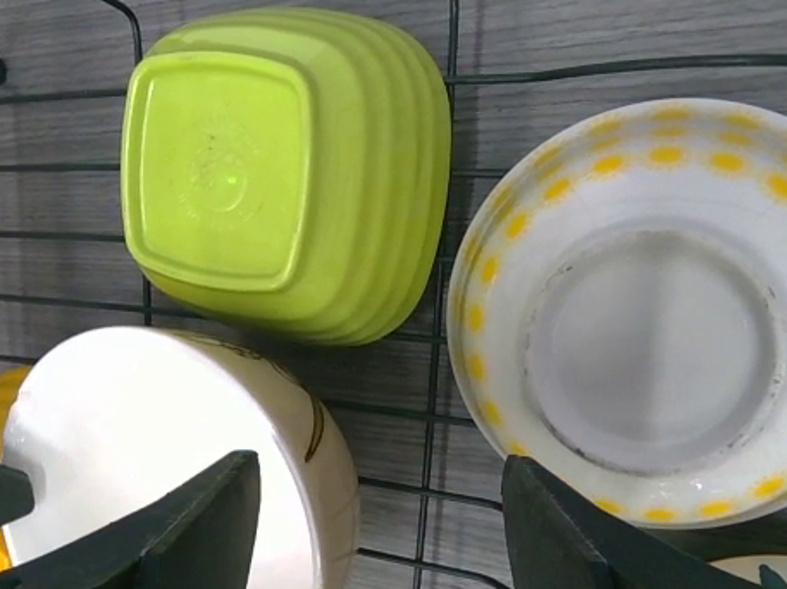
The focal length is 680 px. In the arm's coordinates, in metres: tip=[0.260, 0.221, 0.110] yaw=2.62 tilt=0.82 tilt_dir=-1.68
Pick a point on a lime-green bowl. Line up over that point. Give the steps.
Lime-green bowl: pixel (286, 131)
Going straight down, the gripper lands at: (490, 408)
Gap right in the picture ≈ -0.035 m
Gap up in the picture ≈ 0.079 m
Picture right, in the arm's axes = (cos(yaw), sin(yaw)) = (cos(2.62), sin(2.62)) = (-0.867, 0.498)
Picture up, in the arm's axes = (-sin(yaw), cos(yaw)) = (-0.498, -0.867)
Move = gap right * picture right + gap up * picture up = -0.035 * (-0.867, 0.498) + 0.079 * (-0.498, -0.867) = (-0.009, -0.086) m
Target = tip + move = (0.260, 0.221) + (-0.009, -0.086) = (0.251, 0.135) m
Distance to move = sqrt((-0.009)^2 + (-0.086)^2) = 0.086 m
Lined up to begin with (within 0.02 m)? 0.086 >= 0.02, so no
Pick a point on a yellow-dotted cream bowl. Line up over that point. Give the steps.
Yellow-dotted cream bowl: pixel (687, 297)
Going straight down, the gripper lands at: (490, 408)
Gap right in the picture ≈ 0.061 m
Gap up in the picture ≈ 0.038 m
Picture right, in the arm's axes = (cos(yaw), sin(yaw)) = (cos(2.62), sin(2.62)) = (-0.867, 0.498)
Picture up, in the arm's axes = (-sin(yaw), cos(yaw)) = (-0.498, -0.867)
Move = gap right * picture right + gap up * picture up = 0.061 * (-0.867, 0.498) + 0.038 * (-0.498, -0.867) = (-0.072, -0.003) m
Target = tip + move = (0.260, 0.221) + (-0.072, -0.003) = (0.188, 0.218) m
Distance to move = sqrt((-0.072)^2 + (-0.003)^2) = 0.072 m
Lined up to begin with (within 0.02 m)? 0.072 >= 0.02, so no
